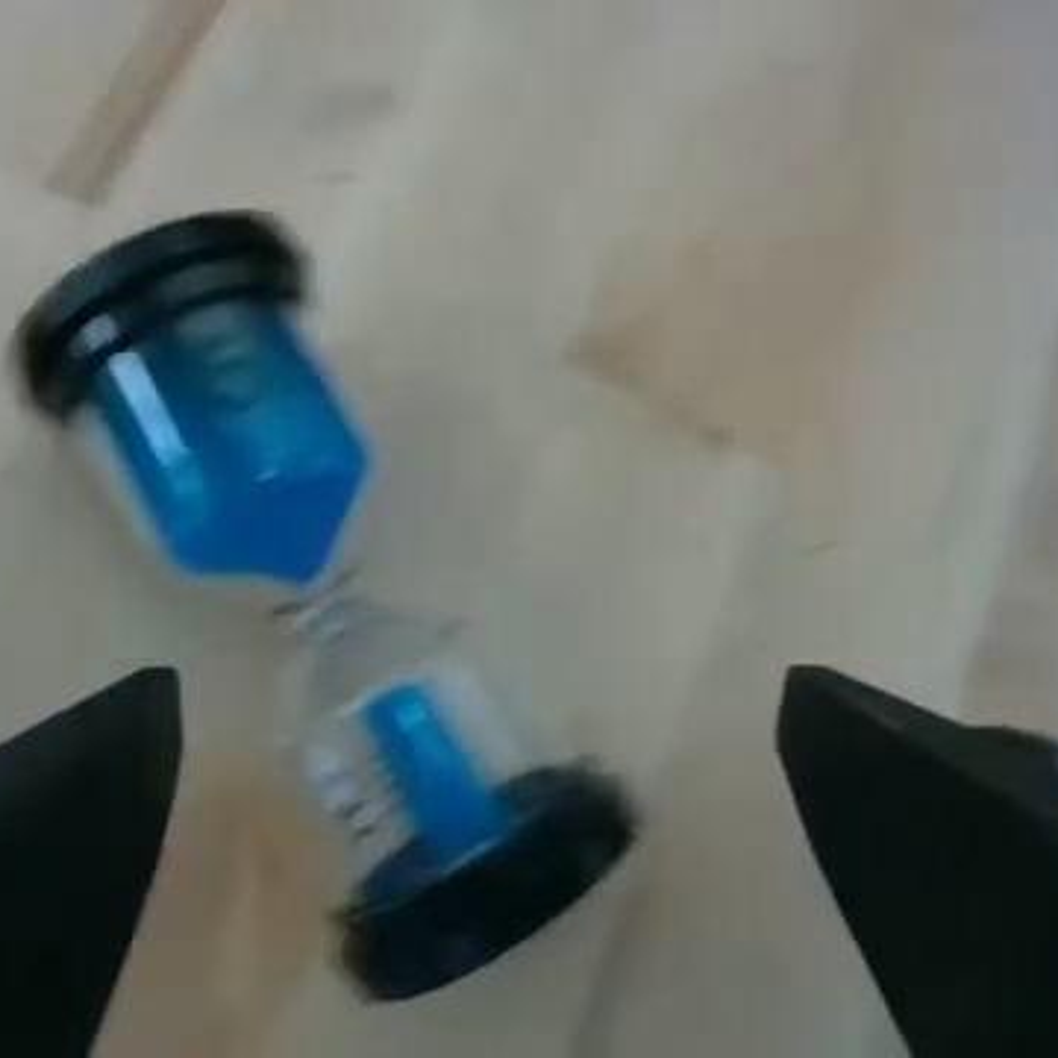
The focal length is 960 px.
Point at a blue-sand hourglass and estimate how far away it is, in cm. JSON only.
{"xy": [166, 354], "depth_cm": 12.8}
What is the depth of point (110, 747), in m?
0.085
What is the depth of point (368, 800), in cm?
15.5
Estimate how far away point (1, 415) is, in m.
0.161
